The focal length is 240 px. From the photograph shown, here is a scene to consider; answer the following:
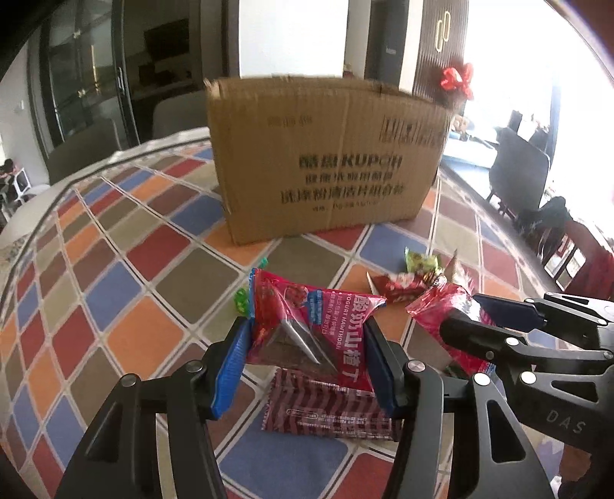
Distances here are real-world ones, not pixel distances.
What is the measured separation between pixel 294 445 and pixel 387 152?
0.811ft

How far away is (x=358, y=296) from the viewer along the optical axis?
0.388 feet

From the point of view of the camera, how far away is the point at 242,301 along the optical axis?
0.590ft

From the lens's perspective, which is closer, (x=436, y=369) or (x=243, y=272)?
(x=436, y=369)

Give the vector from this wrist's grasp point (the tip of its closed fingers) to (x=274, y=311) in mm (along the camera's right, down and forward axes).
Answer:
(-15, -9, -12)

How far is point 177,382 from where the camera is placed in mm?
66

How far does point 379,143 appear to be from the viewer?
0.597ft

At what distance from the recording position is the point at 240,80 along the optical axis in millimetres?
217

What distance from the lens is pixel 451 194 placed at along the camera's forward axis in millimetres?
342

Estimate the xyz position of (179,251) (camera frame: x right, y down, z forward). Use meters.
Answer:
(-0.136, -0.010, 0.232)

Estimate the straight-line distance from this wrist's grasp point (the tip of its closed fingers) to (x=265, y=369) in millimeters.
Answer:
60

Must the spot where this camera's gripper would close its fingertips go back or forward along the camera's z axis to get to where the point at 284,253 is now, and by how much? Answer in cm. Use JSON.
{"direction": "forward", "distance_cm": 10.5}

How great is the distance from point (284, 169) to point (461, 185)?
15.00 inches

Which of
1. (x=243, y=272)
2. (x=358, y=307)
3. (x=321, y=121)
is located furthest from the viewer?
(x=243, y=272)

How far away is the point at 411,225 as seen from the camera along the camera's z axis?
275mm

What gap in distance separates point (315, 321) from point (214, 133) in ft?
0.471

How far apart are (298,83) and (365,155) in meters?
0.152

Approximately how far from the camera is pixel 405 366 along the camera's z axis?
0.254 ft

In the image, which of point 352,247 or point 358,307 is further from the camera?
point 352,247

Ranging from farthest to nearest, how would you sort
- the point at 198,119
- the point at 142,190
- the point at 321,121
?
the point at 198,119 → the point at 142,190 → the point at 321,121

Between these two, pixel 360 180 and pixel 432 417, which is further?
pixel 360 180

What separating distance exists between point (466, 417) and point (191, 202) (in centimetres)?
34.8

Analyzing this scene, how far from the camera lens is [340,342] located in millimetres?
109

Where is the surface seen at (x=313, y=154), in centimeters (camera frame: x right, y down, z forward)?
(0.8, -8.7, 17.8)

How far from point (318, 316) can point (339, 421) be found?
80mm

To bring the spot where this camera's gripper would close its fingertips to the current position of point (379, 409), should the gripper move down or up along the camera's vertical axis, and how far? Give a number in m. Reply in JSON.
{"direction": "down", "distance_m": 0.067}

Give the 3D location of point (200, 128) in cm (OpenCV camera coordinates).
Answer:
(-28.9, -37.4, 54.1)
